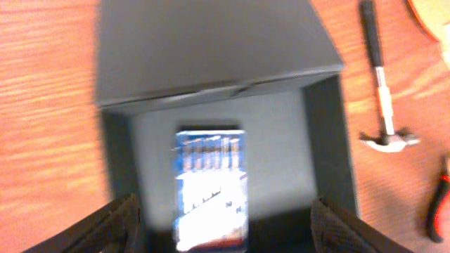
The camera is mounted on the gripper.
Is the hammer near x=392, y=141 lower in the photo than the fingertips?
No.
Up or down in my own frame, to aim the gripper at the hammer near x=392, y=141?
In the gripper frame, the vertical direction toward the hammer near x=392, y=141 is down.
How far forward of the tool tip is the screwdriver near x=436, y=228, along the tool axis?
Moving straight along its axis, the tool tip reaches the level of the screwdriver near x=436, y=228 after 12.4 centimeters.
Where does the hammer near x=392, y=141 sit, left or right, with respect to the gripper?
To reach the hammer near x=392, y=141, the hand has to go right.
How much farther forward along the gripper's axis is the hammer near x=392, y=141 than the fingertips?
Only counting the approach direction, the hammer near x=392, y=141 is forward of the fingertip plane by 16.3 centimeters.
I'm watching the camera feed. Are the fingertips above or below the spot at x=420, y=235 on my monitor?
The fingertips appear above the spot at x=420, y=235 in the photo.
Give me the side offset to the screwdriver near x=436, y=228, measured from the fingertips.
With respect to the gripper tips, the lateral displacement of the screwdriver near x=436, y=228 is 25.8 centimeters to the right.
